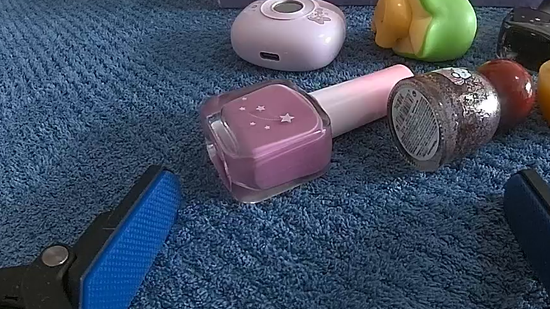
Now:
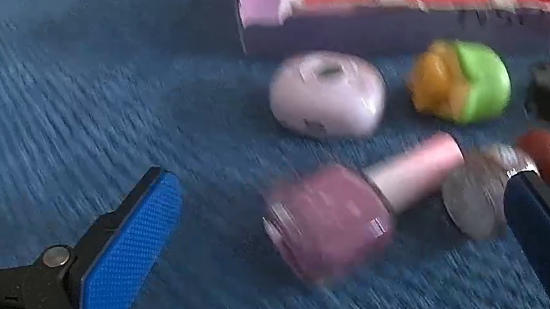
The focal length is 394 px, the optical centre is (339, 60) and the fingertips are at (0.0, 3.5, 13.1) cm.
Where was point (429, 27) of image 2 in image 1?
out of view
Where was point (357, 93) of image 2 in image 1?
[315, 27]
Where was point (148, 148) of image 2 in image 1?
[114, 82]
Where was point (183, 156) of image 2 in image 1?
[144, 87]
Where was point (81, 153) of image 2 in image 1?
[53, 91]
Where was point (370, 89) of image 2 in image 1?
[329, 24]
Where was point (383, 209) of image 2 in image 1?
[320, 122]
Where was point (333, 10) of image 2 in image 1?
out of view
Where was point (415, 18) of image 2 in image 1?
out of view
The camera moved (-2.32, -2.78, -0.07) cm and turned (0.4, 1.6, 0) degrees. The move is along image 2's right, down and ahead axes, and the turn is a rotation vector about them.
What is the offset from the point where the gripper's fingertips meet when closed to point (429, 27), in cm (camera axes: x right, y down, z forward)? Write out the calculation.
Same point in image 1: out of view, so can't triangulate
Depth by eye ~ 22.1 cm
Right of the camera ~ 5.2 cm
Down from the camera ~ -1.9 cm
From the fingertips = (right, down, depth) - fingertips = (5.2, -1.9, 22.1) - (0.0, 3.5, 13.1) = (5.2, -5.4, 9.0) cm
Would the fingertips close on that exact spot? no
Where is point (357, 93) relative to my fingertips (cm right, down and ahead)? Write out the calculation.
Same point in image 1: (315, 27)
Lens distortion: small
With the camera's turn undone = (315, 27) rotated by (-0.4, -1.6, 0) degrees = (304, 30)
Parallax in y = 30 - 93 = -63 px
Pixels from centre = 30 - 60 = -30 px
Depth = (focal length * move down - pixels from centre * move ahead) / parallax = (394 * (-2.78) - (-30) * (-0.07)) / (-63) = (-1095.32 - 2.1) / (-63) = -1097.42 / (-63) = 17.4 cm
Right of the camera = (x - centre x) * depth / focal length = (357 - 339) * 17.4 / 394 = 0.8 cm
Down from the camera = (y - centre y) * depth / focal length = (93 - 60) * 17.4 / 394 = 1.5 cm
From the fingertips = (right, down, depth) - fingertips = (0.8, 1.5, 17.4) - (0.0, 3.5, 13.1) = (0.8, -2.0, 4.3) cm
Would the fingertips close on that exact spot? no
